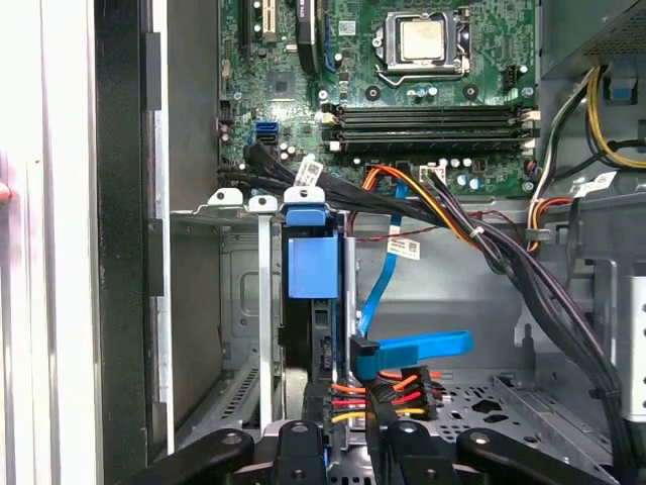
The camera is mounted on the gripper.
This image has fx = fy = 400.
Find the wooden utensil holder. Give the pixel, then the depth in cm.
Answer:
not visible
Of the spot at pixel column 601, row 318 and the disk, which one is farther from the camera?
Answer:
the spot at pixel column 601, row 318
